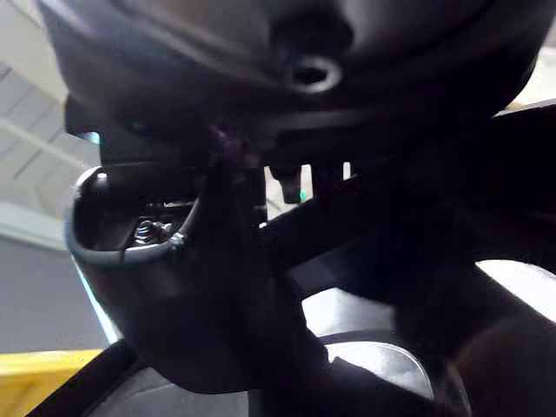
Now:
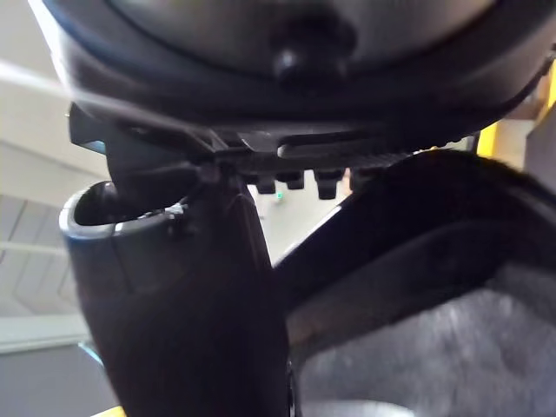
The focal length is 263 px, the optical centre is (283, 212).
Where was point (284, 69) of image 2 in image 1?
moved
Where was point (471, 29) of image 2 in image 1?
on the gripper
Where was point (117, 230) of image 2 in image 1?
moved
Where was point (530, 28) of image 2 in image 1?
on the gripper
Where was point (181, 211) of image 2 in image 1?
moved
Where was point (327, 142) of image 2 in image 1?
on the gripper
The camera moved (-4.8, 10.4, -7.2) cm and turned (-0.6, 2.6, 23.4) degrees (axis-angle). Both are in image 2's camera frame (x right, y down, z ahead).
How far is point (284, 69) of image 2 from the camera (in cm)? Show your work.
In image 1: it moved, so can't triangulate
Estimated depth ≈ 4.9 cm
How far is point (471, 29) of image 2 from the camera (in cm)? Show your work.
In image 1: it moves with the camera, so can't triangulate
Estimated depth ≈ 4.5 cm
